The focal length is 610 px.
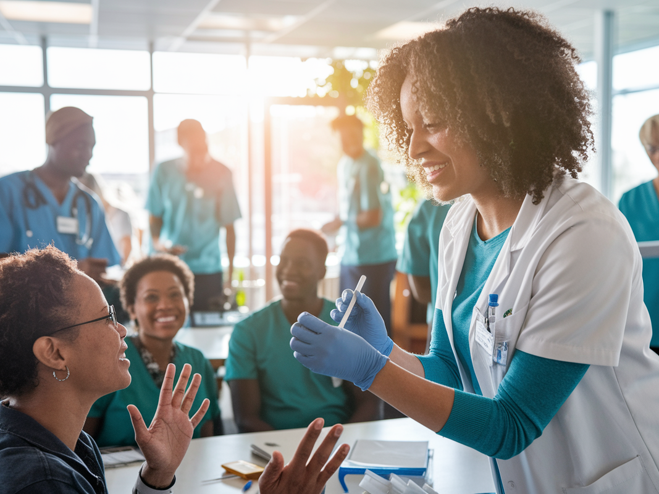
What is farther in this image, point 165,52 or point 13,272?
point 165,52

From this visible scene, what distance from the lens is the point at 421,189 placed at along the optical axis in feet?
5.35

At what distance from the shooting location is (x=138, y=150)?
6.16m

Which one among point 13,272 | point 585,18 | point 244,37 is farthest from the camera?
point 244,37

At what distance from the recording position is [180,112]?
6.26m

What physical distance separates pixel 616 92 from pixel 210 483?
5529 mm

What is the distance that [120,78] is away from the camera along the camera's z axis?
601cm

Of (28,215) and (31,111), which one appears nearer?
(28,215)

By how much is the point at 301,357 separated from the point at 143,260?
5.29ft

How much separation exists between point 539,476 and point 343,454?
392 millimetres

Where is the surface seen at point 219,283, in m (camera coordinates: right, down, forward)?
(-0.79, 0.26, 4.39)

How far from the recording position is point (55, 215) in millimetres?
2949

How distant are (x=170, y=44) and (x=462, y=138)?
17.4 ft

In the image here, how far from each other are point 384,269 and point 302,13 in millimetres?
2104

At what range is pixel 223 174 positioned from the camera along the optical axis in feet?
15.0

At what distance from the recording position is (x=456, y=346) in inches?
56.1

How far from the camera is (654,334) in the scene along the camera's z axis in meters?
2.75

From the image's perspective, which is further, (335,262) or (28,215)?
(335,262)

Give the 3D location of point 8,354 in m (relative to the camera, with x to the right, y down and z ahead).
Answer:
(-0.61, 0.21, 1.18)

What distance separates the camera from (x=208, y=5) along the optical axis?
4557mm

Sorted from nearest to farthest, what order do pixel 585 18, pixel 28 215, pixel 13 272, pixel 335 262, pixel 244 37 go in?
1. pixel 13 272
2. pixel 28 215
3. pixel 585 18
4. pixel 244 37
5. pixel 335 262

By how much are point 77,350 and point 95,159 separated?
16.9ft

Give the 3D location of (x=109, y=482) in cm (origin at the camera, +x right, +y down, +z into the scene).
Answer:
(-55, 59, 153)
